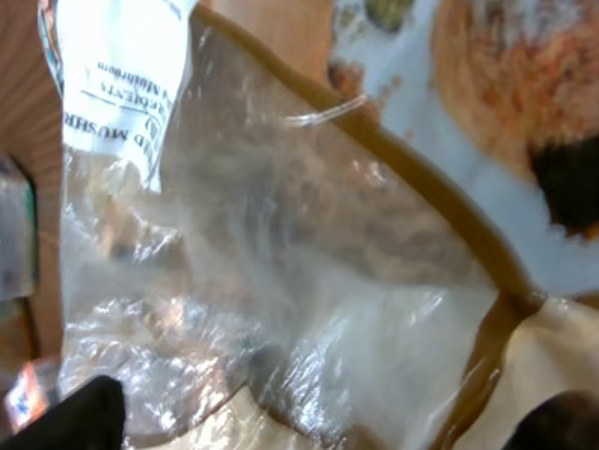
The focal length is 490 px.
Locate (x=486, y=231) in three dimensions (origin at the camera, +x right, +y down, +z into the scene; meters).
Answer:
(0.030, 0.001, 0.078)

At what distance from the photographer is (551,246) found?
74mm

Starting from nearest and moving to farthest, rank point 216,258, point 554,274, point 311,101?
point 554,274, point 311,101, point 216,258

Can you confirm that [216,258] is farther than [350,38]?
Yes

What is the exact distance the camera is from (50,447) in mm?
66

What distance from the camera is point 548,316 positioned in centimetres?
7.4

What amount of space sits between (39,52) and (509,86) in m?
0.229

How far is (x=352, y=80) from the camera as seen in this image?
8.8cm

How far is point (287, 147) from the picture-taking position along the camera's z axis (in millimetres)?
100

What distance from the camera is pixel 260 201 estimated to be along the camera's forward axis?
0.354ft

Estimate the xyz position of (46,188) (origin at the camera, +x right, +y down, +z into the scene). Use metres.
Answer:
(-0.132, -0.019, 0.251)

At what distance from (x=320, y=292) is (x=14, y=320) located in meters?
0.279

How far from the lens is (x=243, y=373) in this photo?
0.116 meters

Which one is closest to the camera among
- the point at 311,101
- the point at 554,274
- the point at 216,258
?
the point at 554,274

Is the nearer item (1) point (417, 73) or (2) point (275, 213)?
(1) point (417, 73)

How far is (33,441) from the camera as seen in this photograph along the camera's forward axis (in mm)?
66

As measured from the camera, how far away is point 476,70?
0.256 feet

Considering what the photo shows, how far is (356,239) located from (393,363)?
0.023m

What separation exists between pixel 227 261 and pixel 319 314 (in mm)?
28

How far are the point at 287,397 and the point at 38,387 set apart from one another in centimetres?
19.0

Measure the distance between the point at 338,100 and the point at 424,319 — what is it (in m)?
0.042

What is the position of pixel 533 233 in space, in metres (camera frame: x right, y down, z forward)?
(0.035, 0.001, 0.075)

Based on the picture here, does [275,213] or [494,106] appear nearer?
[494,106]
